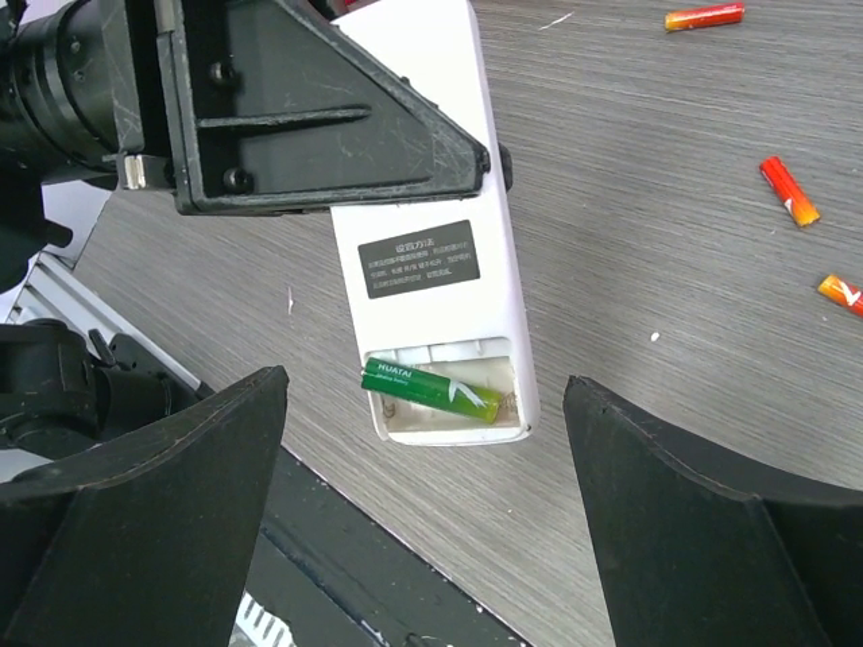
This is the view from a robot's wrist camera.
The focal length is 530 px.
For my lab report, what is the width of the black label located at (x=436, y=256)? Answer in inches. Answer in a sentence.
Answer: The real-world width of the black label located at (x=436, y=256) is close to 0.7 in.
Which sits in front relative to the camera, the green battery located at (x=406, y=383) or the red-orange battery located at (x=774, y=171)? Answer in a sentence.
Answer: The green battery located at (x=406, y=383) and the red-orange battery located at (x=774, y=171) differ in depth, and the closer of them is the green battery.
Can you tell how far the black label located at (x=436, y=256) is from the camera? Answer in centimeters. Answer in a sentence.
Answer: Looking through the camera, the black label located at (x=436, y=256) is about 15.4 cm away.
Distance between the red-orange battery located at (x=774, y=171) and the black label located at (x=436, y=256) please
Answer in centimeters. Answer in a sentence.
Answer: Taking depth into account, the red-orange battery located at (x=774, y=171) and the black label located at (x=436, y=256) are 23.5 cm apart.
